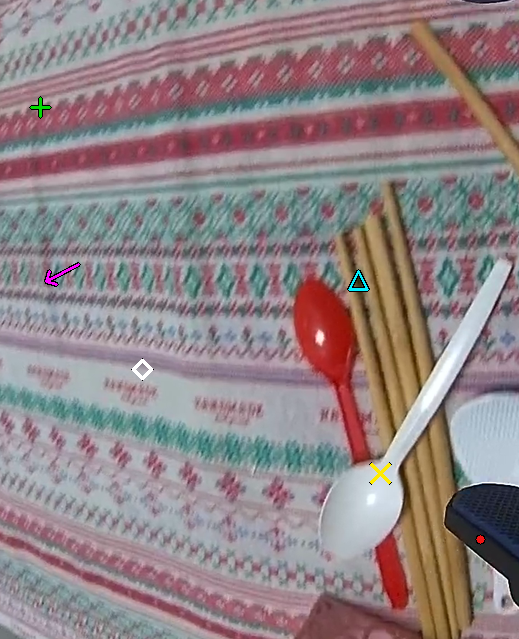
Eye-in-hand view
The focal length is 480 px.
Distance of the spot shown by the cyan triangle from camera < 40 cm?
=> yes
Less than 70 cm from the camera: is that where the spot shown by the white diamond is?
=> yes
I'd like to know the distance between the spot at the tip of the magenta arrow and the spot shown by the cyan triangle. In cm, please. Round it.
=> Best guess: 19 cm.
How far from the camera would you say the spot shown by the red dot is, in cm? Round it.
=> It's roughly 9 cm from the lens.
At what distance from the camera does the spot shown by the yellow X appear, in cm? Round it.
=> Close to 24 cm.
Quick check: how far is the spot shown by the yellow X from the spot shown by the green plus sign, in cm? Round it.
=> They're about 28 cm apart.
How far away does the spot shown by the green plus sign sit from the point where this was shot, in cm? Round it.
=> Roughly 29 cm.
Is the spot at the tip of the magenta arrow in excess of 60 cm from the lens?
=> no
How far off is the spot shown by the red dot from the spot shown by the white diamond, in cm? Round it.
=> Around 24 cm.
